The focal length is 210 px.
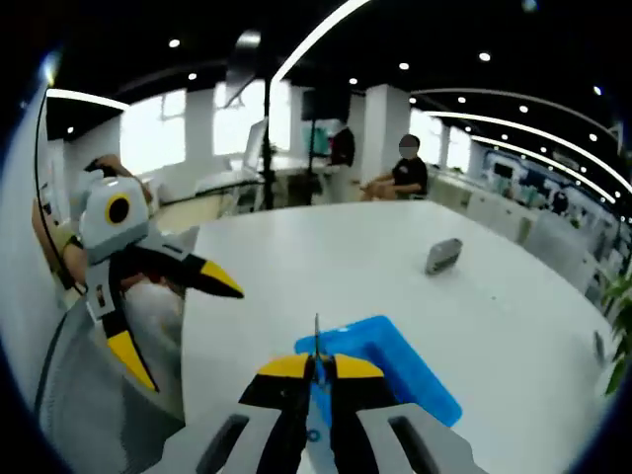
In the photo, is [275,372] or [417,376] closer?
[275,372]

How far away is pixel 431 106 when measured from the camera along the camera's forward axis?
3402 millimetres

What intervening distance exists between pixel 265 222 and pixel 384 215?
43.6 cm

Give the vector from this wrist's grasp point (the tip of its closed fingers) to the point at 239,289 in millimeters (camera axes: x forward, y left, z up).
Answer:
(58, 78, 26)

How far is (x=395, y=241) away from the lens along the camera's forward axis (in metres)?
0.569

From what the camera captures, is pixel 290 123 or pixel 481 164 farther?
pixel 481 164

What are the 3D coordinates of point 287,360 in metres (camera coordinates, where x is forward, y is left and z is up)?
(0.089, 0.015, -0.051)

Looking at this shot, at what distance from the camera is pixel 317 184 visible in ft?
7.786

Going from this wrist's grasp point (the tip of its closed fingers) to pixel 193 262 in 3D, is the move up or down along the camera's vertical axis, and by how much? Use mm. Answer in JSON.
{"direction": "up", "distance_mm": 52}

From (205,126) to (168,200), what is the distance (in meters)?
1.592

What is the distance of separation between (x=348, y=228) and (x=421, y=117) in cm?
477.7

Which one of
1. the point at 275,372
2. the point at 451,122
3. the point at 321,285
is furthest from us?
the point at 451,122

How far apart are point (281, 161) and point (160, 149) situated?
8.409 feet

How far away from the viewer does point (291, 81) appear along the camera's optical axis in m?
3.027

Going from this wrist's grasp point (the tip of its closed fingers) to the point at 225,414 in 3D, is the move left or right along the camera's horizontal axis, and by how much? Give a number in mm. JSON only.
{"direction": "left", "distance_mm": 33}

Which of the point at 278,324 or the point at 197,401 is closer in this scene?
the point at 197,401

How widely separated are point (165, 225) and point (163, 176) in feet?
4.726

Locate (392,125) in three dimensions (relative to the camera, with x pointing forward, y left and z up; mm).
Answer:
(2957, -1251, 2145)

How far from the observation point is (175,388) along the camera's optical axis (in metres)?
0.190

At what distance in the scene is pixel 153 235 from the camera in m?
0.177

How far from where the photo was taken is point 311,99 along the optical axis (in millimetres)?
1499

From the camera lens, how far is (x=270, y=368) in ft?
0.263

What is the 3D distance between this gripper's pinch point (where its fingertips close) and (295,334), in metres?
0.175

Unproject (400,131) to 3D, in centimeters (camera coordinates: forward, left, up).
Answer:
(304.9, -142.5, 210.2)

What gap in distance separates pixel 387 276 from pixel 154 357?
43.7cm

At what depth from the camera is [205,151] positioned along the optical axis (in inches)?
123.56

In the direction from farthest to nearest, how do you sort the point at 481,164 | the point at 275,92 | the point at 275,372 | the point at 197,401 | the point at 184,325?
the point at 481,164 → the point at 275,92 → the point at 184,325 → the point at 197,401 → the point at 275,372
